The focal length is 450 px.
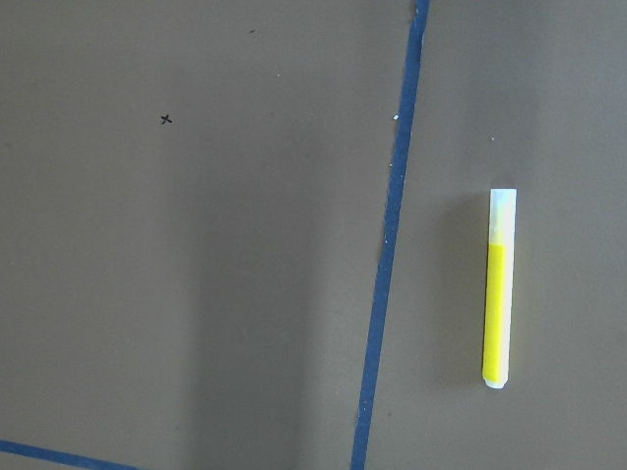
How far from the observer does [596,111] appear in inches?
11.14

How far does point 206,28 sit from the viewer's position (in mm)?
308

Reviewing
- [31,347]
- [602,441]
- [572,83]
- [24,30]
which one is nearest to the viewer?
[572,83]

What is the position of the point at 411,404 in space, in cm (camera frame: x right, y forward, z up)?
(6.9, 31.8, -11.9)

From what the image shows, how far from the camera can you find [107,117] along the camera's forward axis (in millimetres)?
324

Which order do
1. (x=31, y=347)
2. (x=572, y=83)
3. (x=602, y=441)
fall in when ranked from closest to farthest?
(x=572, y=83), (x=602, y=441), (x=31, y=347)

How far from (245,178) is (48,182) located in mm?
149

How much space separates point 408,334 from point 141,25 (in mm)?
283

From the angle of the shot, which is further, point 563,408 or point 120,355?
point 120,355

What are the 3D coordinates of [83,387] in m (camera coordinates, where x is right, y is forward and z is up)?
(-0.177, 0.349, -0.117)

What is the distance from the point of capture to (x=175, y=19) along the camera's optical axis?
1.018ft

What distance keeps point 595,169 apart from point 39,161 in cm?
38.3

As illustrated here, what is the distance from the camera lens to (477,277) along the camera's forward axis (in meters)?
0.303

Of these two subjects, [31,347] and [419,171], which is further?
[31,347]

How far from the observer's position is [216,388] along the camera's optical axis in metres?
0.336

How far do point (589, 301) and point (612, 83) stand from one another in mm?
139

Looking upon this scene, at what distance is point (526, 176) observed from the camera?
29.3 centimetres

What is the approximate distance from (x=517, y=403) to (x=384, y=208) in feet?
0.527

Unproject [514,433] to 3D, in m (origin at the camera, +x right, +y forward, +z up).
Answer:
(0.137, 0.311, -0.136)

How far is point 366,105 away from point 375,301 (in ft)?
0.434

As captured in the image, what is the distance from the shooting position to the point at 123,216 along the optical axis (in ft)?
1.085

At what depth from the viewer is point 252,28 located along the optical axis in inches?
11.99
